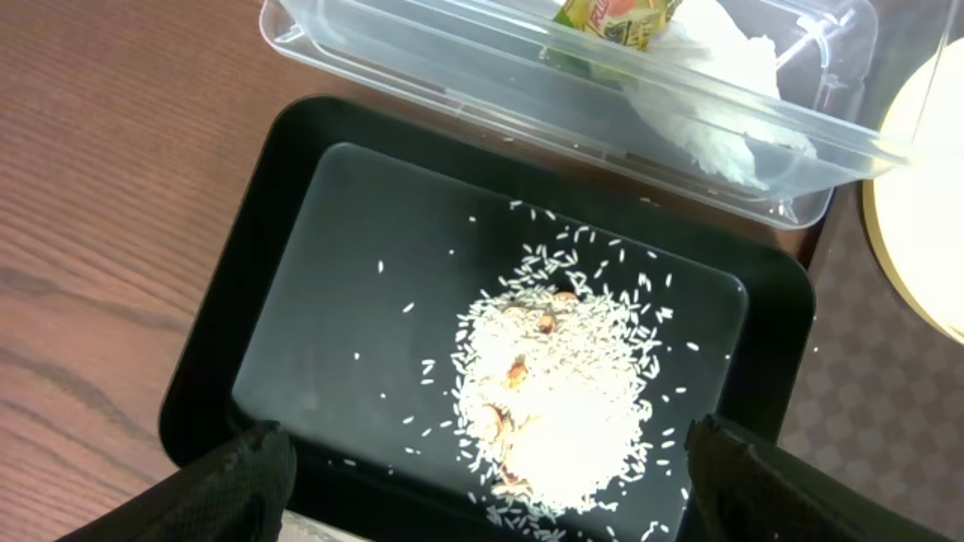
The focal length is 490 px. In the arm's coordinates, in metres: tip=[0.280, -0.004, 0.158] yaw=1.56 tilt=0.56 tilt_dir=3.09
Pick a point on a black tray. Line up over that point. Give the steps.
Black tray: pixel (386, 175)
Where the gripper would land: (474, 368)
Error right in the picture: about -0.050 m
Error up in the picture: about 0.104 m
Picture right, in the arm's axes = (cos(yaw), sin(yaw)) = (cos(1.56), sin(1.56)) = (0.011, 1.000)
Picture up, in the arm's axes = (-sin(yaw), cos(yaw)) = (-1.000, 0.011)
Move = error right * picture right + error up * picture up = -0.050 * (0.011, 1.000) + 0.104 * (-1.000, 0.011) = (-0.105, -0.049) m
Target = tip + move = (0.280, -0.004) + (-0.105, -0.049) = (0.175, -0.053) m
Length of the move = sqrt((-0.105)^2 + (-0.049)^2) = 0.116 m
Lined up already (within 0.02 m)? 0.116 >= 0.02, so no
